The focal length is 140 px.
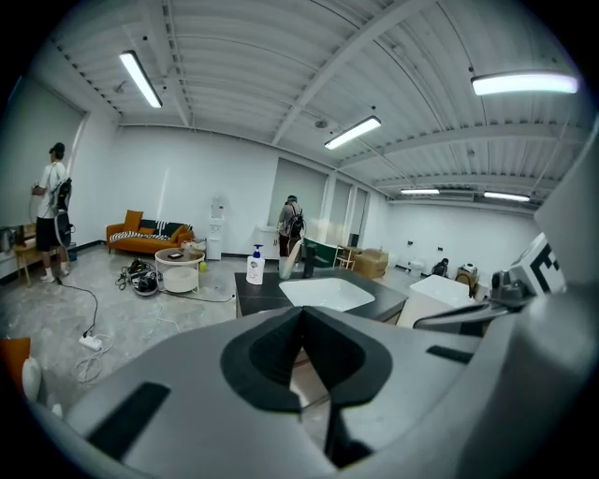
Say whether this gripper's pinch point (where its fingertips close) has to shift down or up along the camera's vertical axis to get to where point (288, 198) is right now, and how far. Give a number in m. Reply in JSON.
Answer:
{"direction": "up", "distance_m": 0.764}

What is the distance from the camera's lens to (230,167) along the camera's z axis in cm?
255.7

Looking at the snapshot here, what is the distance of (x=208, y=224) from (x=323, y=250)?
7.845 feet

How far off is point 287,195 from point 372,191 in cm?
312.2

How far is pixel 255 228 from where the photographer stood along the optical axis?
2.96m

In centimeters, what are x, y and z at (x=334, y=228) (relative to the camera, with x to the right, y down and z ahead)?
(104.4, -24.7, 406.5)

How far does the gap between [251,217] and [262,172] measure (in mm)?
1017

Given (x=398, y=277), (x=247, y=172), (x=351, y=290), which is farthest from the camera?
(x=398, y=277)

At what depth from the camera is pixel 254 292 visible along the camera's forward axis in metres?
0.49

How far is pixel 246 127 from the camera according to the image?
238.2 centimetres

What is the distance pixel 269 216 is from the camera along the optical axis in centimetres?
316.2

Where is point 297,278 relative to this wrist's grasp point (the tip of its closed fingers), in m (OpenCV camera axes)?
(-0.018, 0.157, 0.590)

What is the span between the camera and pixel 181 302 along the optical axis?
112.4 centimetres

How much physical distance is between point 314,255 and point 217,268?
6.722 feet

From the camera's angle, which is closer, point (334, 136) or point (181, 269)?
point (181, 269)

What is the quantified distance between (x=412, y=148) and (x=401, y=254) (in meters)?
3.79

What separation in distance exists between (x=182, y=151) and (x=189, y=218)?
4.523 feet

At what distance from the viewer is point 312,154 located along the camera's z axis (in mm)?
3126

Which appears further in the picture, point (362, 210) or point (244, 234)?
point (362, 210)

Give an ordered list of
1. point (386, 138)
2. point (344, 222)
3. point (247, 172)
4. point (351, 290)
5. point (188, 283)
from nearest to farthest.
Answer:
point (351, 290), point (188, 283), point (386, 138), point (247, 172), point (344, 222)

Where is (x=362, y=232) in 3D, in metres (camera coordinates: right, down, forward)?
(2.144, -0.157, 4.515)

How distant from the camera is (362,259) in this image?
3.01m

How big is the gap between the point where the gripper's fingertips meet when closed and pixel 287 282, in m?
0.55

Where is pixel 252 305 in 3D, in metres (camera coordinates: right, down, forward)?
(-0.148, 0.217, 0.408)

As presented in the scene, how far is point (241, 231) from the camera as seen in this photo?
2.84 m

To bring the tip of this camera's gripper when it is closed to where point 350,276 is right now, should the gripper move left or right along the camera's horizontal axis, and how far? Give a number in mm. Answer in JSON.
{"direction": "right", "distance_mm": 318}

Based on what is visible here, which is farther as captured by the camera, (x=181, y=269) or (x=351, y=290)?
(x=181, y=269)
